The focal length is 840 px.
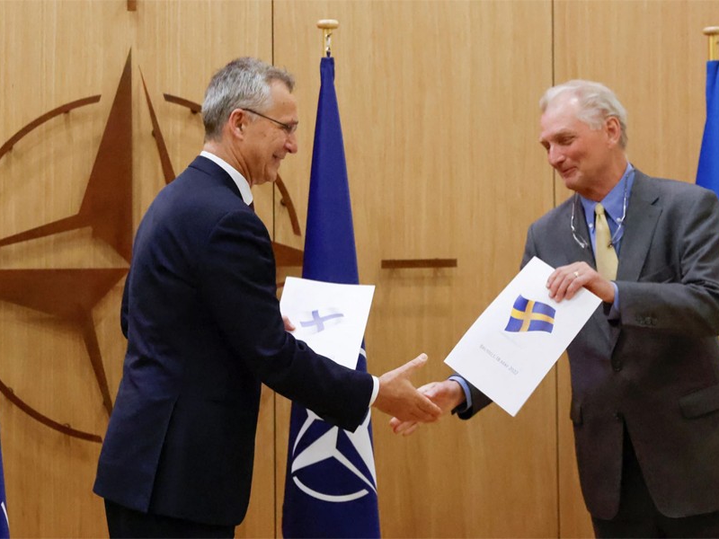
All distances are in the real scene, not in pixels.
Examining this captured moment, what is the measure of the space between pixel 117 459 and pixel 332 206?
1.52m

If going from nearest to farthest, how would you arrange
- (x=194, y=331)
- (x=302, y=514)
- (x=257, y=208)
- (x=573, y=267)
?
(x=194, y=331), (x=573, y=267), (x=302, y=514), (x=257, y=208)

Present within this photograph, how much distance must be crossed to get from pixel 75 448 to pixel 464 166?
215 centimetres

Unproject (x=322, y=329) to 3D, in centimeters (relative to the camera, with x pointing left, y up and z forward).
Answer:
(11, -17, 239)

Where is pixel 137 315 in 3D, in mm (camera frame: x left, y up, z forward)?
(530, -111, 2007)

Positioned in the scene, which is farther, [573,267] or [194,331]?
[573,267]

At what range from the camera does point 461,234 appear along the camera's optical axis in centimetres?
392

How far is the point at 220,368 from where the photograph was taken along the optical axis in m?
1.98

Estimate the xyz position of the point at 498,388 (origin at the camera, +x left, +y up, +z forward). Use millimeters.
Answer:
(-390, -335, 2380)

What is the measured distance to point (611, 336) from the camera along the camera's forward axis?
2.44 m

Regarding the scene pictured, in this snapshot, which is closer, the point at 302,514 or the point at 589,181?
the point at 589,181

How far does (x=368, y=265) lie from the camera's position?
3849mm

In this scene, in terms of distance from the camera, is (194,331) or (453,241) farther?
(453,241)

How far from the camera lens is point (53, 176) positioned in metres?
3.66

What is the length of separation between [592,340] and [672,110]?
77.4 inches

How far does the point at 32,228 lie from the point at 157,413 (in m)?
2.03

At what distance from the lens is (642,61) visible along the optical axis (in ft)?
13.2

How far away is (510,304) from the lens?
242cm

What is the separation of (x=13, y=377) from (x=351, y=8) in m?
2.23

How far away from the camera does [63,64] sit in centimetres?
367

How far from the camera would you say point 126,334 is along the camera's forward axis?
222 cm

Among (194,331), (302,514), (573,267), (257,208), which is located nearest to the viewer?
(194,331)

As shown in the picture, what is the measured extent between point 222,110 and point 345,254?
3.61 feet
